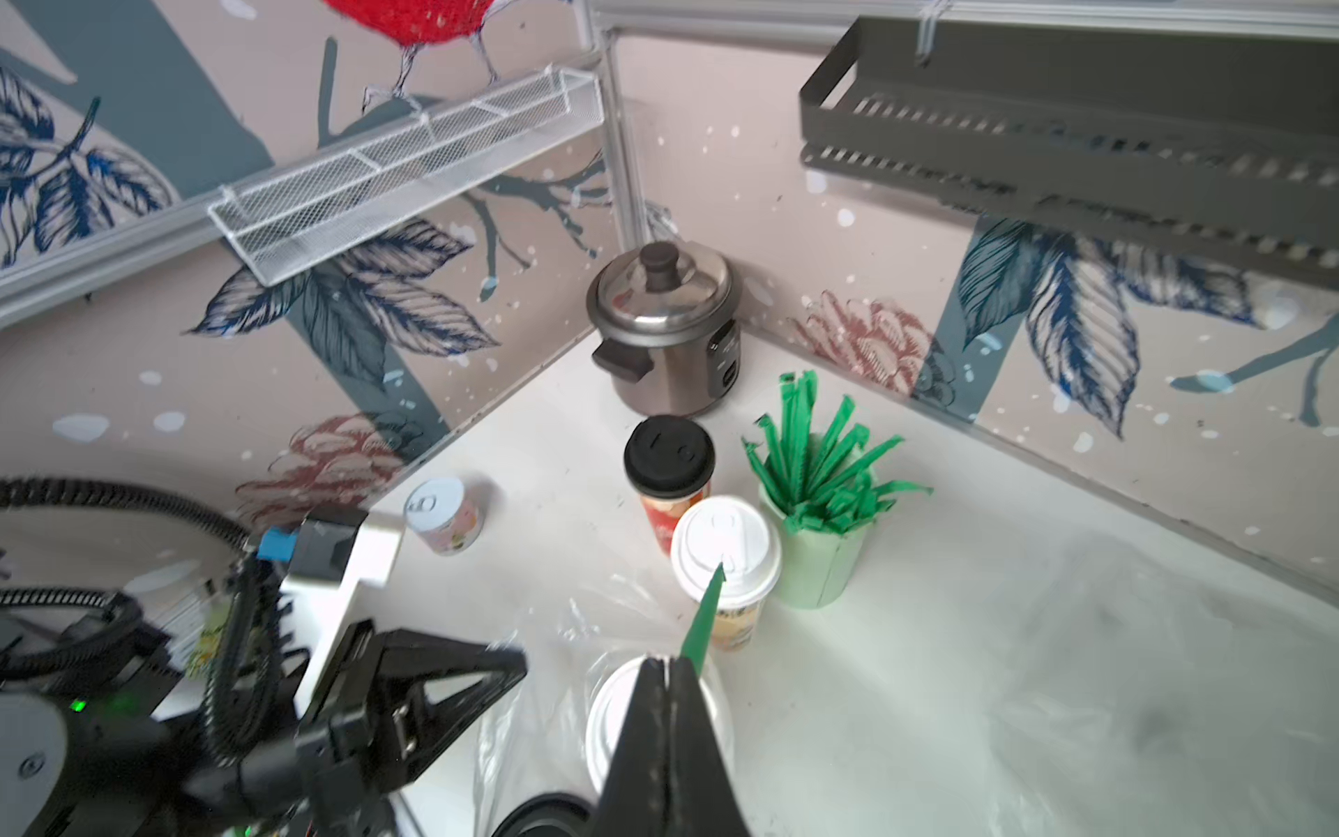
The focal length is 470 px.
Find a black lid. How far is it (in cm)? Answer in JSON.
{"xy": [667, 455], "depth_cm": 43.7}
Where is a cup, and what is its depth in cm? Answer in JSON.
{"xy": [722, 533], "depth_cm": 38.3}
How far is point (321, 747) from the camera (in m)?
0.216
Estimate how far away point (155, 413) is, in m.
0.509
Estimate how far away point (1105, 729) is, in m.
0.419
